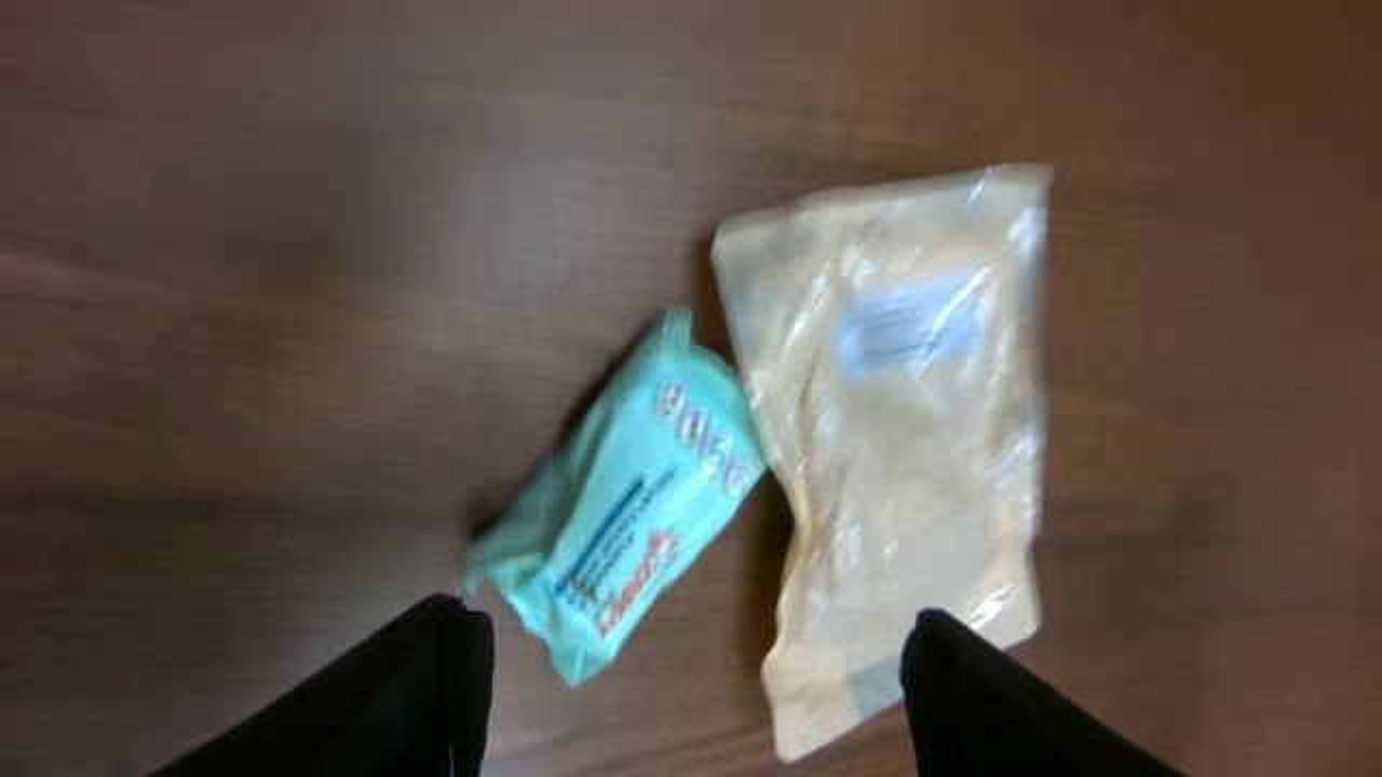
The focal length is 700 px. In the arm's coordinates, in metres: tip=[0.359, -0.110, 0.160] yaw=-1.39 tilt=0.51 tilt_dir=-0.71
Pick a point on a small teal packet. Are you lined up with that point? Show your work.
Small teal packet: at (631, 497)
Spot straight below the gripper: (501, 417)
Error right in the picture ≈ 0.042 m
Error up in the picture ≈ -0.027 m
Picture right, in the arm's axes = (cos(yaw), sin(yaw)) = (cos(-1.39), sin(-1.39)) = (0.180, -0.984)
Picture up, in the arm's axes = (-sin(yaw), cos(yaw)) = (0.984, 0.180)
Move = error right × picture right + error up × picture up = 0.042 × (0.180, -0.984) + (-0.027) × (0.984, 0.180) = (-0.019, -0.046) m
New position = tip + move = (0.359, -0.110) + (-0.019, -0.046) = (0.340, -0.156) m
Length of the move = √((-0.019)² + (-0.046)²) = 0.050 m
Lined up (within 0.02 m)? 0.050 ≥ 0.02, so no
